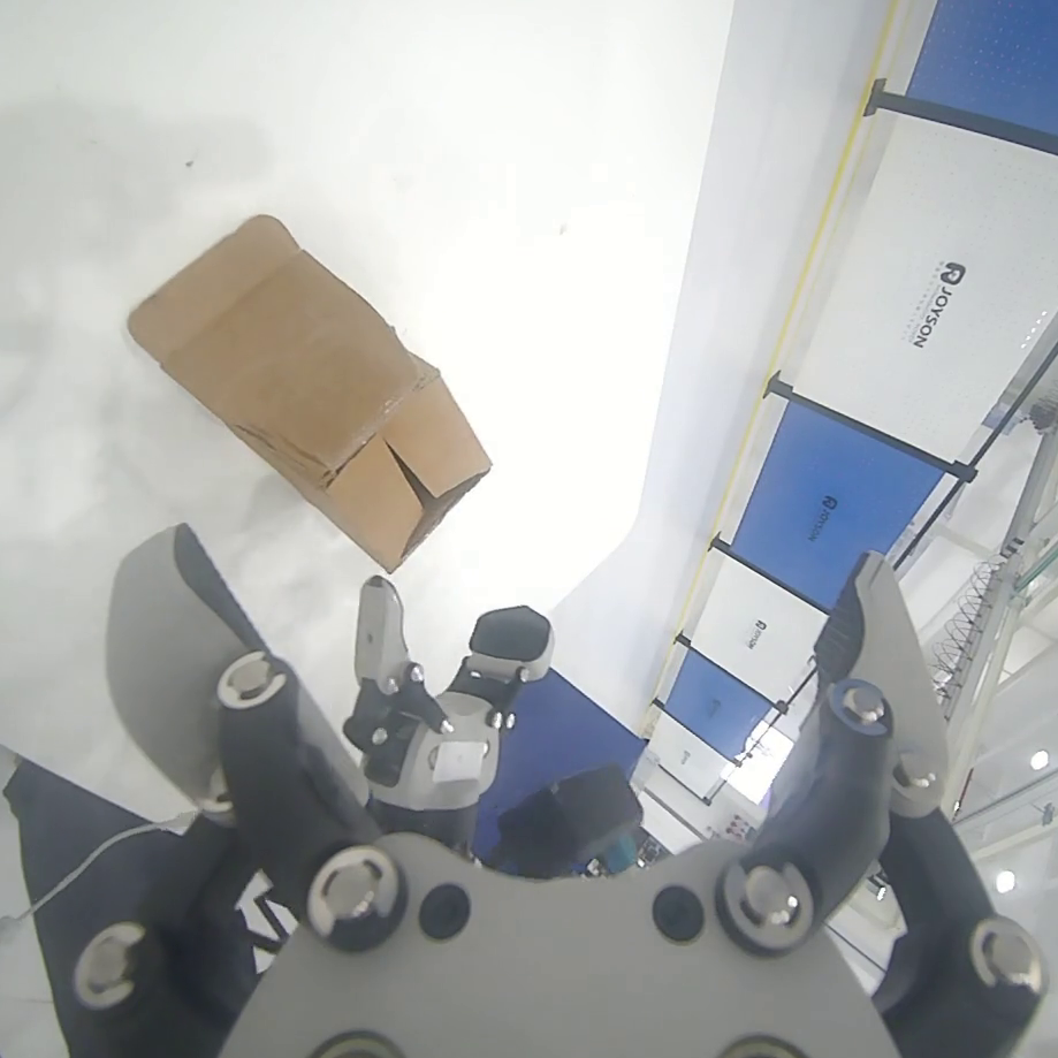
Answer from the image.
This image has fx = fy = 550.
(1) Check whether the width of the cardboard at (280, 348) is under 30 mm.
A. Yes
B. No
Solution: B
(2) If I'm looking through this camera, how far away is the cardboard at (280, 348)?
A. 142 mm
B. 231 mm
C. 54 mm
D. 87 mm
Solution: B
